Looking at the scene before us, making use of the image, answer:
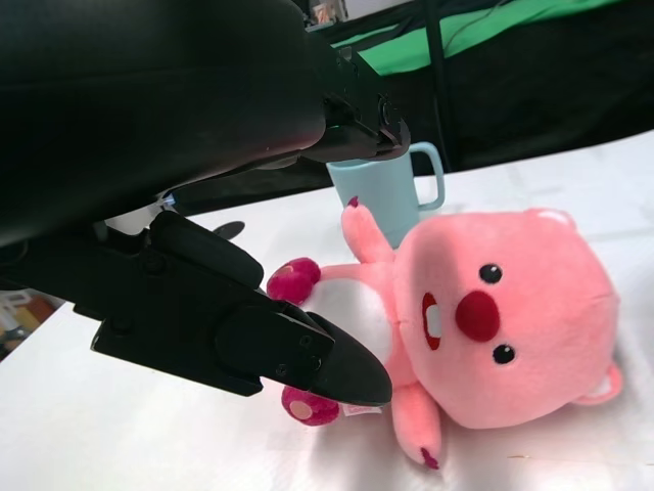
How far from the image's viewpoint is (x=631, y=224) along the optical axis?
1.106 feet

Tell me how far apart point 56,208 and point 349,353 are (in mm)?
72

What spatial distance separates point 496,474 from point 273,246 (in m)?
0.338

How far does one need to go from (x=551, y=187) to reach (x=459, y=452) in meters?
0.309

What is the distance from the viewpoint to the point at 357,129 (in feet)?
0.395

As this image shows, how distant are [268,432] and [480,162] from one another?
0.796 m

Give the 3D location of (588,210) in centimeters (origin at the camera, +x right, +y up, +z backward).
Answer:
(23.6, 3.3, -37.1)

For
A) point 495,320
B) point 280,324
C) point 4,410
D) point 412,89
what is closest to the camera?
point 280,324

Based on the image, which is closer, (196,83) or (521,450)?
(196,83)

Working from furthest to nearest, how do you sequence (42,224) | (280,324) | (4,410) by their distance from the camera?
(4,410) → (280,324) → (42,224)

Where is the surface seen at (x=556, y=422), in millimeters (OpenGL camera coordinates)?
(122, -97, -219)

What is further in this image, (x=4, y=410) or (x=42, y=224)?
(x=4, y=410)

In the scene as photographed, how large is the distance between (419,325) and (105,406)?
27.4 centimetres

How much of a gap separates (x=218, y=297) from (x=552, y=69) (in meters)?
0.809

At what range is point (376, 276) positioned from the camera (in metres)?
0.219

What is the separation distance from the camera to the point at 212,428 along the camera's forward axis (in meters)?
0.280

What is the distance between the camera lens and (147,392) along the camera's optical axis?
1.069 ft

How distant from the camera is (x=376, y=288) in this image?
21.4cm

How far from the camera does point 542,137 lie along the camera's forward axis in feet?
2.580

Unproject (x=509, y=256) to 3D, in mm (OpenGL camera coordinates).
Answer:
(86, -5, -198)

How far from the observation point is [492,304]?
18.7 centimetres

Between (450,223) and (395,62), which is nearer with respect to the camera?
(450,223)

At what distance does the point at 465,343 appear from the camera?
0.190m
